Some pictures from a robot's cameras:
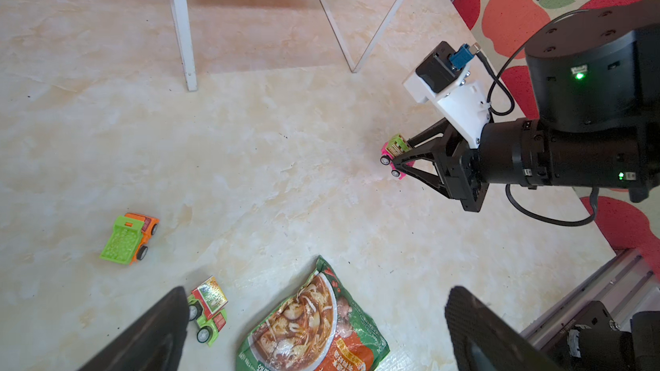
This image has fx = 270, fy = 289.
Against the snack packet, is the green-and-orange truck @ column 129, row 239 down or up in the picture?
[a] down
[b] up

b

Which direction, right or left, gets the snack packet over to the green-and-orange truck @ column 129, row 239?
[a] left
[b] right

a

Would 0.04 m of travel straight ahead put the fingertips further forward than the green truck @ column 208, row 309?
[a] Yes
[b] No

b

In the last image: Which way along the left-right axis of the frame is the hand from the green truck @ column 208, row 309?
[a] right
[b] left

a

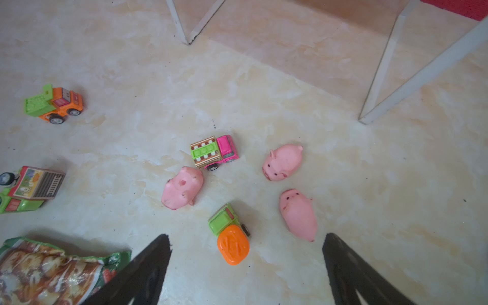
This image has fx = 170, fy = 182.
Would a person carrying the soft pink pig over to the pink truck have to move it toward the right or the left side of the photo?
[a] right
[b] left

b

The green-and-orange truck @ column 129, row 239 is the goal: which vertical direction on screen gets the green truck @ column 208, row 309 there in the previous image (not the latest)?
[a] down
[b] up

b

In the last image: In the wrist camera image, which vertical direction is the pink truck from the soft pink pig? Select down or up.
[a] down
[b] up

b

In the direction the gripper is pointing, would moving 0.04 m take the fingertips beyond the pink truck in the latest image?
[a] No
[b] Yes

a

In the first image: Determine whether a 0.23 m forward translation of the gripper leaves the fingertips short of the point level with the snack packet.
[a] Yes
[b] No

b

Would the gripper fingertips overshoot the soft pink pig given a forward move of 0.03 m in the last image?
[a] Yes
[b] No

b

